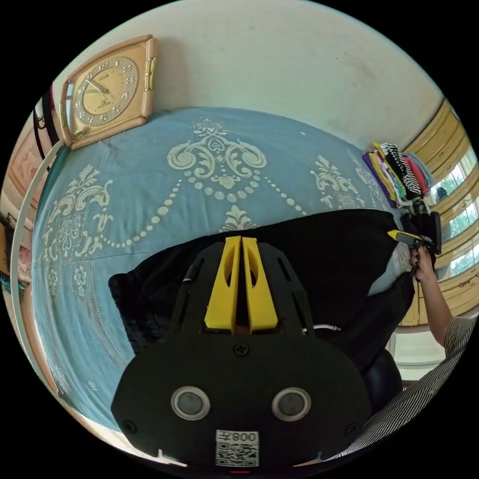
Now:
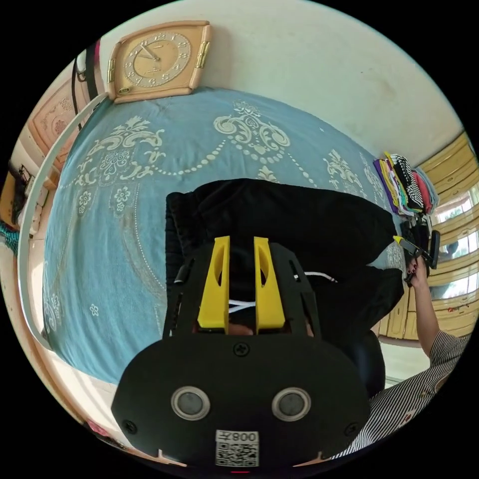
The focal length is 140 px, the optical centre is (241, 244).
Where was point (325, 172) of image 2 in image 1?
[314, 189]
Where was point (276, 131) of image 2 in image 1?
[248, 150]
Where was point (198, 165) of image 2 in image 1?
[148, 226]
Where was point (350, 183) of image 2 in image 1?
[344, 194]
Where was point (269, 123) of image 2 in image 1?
[238, 141]
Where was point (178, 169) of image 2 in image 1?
[126, 238]
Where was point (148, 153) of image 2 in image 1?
[96, 217]
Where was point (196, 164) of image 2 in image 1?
[145, 226]
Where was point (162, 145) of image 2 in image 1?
[109, 204]
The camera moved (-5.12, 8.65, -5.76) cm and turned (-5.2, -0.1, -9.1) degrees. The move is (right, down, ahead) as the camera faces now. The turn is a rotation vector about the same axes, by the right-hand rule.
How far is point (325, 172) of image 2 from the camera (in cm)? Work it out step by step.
In image 1: (314, 189)
Lens distortion: too large to triangulate
Depth ≈ 34.0 cm
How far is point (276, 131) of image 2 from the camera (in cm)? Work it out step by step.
In image 1: (248, 150)
Lens distortion: too large to triangulate
Depth ≈ 32.1 cm
